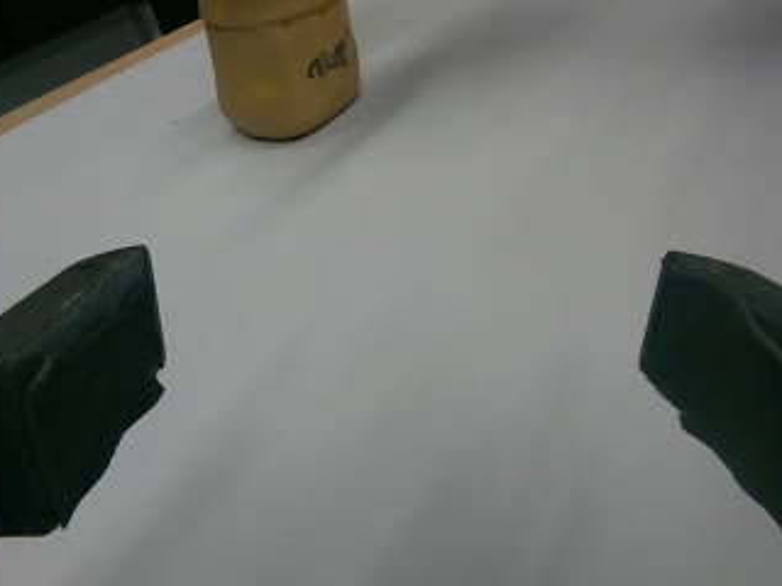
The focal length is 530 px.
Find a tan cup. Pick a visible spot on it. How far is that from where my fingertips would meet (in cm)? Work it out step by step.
Where the fingertips would meet: at (411, 302), depth ≈ 11.2 cm
Tan cup: at (282, 62), depth ≈ 26.3 cm
Forward = object depth − fingertip depth = 26.3 − 11.2 = 15.1 cm
Right of the fingertips ≈ -5.1 cm
Down from the fingertips ≈ -11.7 cm
Distance = √(forward² + right² + down²) = √(15.1² + (-5.1)² + (-11.7)²) = 19.8 cm
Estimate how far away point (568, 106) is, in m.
0.276
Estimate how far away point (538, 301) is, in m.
0.184
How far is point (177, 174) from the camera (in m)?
0.287
